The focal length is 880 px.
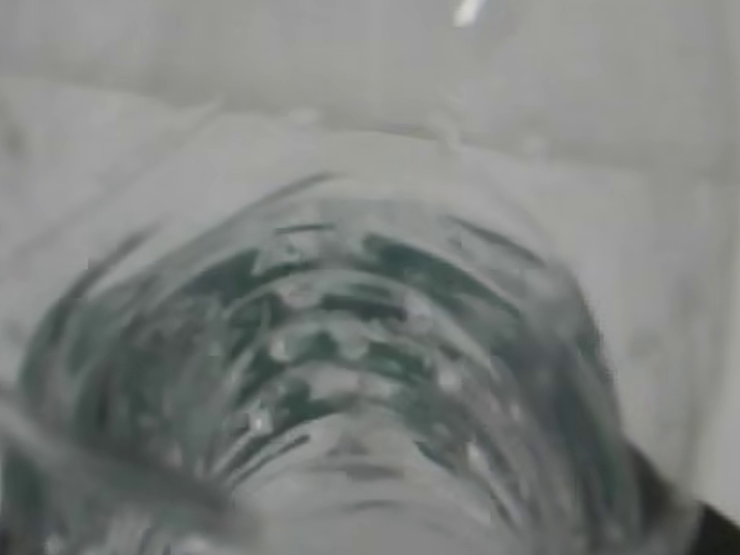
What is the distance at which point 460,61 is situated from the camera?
1.442ft

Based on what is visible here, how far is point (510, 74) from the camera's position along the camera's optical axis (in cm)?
44.1

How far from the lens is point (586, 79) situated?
0.44m

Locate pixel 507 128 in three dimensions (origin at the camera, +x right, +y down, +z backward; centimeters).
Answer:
(7.2, -7.8, -45.6)

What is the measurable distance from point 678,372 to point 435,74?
188 millimetres

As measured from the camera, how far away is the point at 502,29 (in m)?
0.43

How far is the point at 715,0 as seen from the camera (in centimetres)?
43.5

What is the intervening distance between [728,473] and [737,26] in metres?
0.24

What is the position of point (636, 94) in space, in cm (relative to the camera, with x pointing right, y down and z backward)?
(13.5, -9.3, -44.6)

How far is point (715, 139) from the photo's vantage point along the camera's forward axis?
1.569 feet

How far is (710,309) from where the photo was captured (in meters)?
0.39

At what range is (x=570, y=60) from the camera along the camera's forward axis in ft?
1.42

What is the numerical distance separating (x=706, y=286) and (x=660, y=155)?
9.4 centimetres

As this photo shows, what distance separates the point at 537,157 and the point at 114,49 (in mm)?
223

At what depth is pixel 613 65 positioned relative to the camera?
1.425 ft

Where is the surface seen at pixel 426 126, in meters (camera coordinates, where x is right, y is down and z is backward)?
(0.030, -0.080, -0.461)
